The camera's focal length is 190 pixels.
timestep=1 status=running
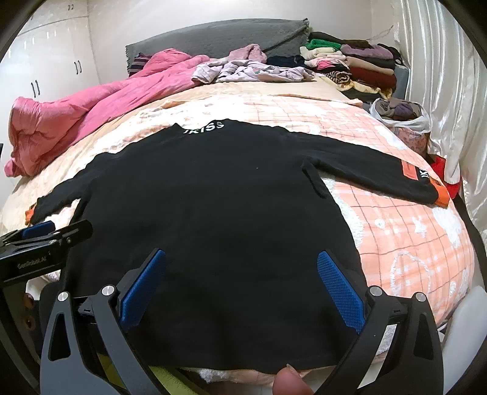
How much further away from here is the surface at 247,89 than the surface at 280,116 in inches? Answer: 11.2 inches.
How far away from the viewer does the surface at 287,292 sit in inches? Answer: 6.1 inches.
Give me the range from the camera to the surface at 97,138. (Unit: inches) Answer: 22.1 inches.
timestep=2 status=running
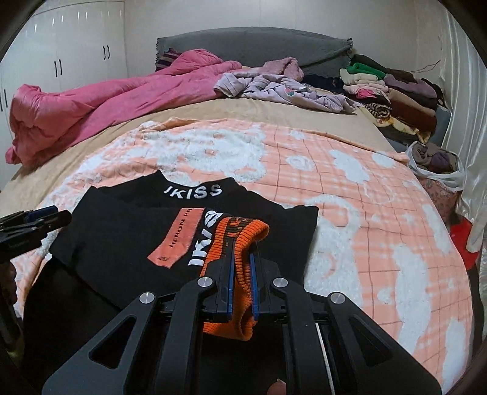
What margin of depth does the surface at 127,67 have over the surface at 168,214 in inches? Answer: 64.1 inches.
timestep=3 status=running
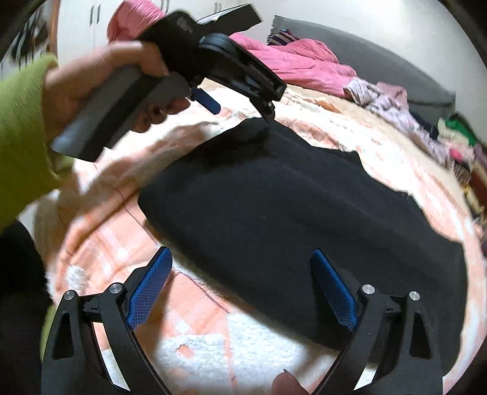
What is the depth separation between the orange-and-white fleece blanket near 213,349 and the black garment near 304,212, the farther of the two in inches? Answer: 1.8 inches.
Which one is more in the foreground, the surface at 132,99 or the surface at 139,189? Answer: The surface at 132,99.
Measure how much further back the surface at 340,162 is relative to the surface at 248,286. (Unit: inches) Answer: 4.0 inches.
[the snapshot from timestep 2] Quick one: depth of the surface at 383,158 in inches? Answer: 16.7 inches.
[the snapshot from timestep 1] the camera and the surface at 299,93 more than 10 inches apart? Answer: Yes.
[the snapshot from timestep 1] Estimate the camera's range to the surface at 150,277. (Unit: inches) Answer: 3.5 inches.
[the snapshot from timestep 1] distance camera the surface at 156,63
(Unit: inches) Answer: 51.9 inches.
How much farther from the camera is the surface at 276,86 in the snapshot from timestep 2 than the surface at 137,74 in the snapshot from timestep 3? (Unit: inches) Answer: 28.0 inches.
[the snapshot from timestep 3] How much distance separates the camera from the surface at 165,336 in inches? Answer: 3.5 inches.
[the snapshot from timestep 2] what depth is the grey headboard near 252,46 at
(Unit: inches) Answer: 54.9 inches.
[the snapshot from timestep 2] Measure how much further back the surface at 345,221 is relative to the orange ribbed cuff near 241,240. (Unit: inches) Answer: 5.8 inches.
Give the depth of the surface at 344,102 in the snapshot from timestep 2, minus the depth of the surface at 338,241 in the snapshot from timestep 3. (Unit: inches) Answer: 22.7 inches.
